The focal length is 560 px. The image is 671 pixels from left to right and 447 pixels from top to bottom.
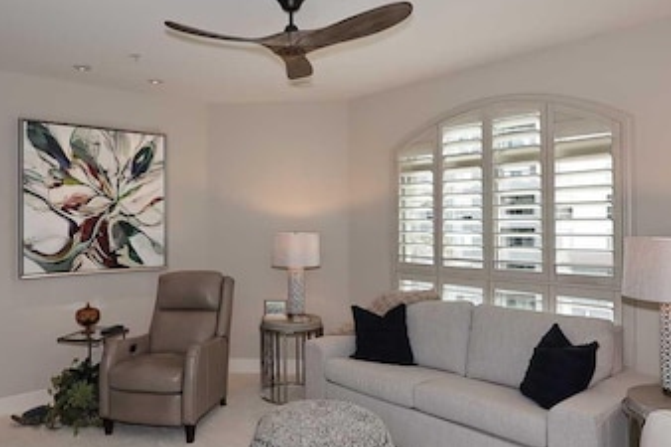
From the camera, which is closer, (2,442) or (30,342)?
(2,442)

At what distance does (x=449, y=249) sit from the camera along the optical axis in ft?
15.6

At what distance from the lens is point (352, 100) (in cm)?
555

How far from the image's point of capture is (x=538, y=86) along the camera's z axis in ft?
13.7

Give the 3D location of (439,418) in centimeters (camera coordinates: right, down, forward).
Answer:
(60, 115, 345)

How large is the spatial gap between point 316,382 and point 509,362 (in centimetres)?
139

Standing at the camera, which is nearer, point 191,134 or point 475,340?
point 475,340

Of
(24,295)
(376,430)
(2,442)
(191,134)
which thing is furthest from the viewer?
(191,134)

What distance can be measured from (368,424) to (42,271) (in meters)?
3.00

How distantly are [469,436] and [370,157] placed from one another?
280 centimetres

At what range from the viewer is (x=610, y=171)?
3.85 m

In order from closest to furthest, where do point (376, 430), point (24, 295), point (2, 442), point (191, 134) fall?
1. point (376, 430)
2. point (2, 442)
3. point (24, 295)
4. point (191, 134)

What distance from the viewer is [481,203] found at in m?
4.54

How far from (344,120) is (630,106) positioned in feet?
8.43

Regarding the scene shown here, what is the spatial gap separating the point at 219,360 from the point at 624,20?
3.51 m

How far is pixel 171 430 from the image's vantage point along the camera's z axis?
3.97 meters

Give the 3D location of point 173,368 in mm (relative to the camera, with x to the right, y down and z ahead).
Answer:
(-1126, 996, 3801)

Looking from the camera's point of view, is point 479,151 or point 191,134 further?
point 191,134

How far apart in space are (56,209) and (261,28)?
7.85 ft

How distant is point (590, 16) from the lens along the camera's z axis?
11.5ft

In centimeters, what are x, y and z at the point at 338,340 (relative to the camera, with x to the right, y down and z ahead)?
(0, 88, 429)

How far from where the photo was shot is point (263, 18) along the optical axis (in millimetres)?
3231

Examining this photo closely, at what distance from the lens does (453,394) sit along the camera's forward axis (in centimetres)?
338
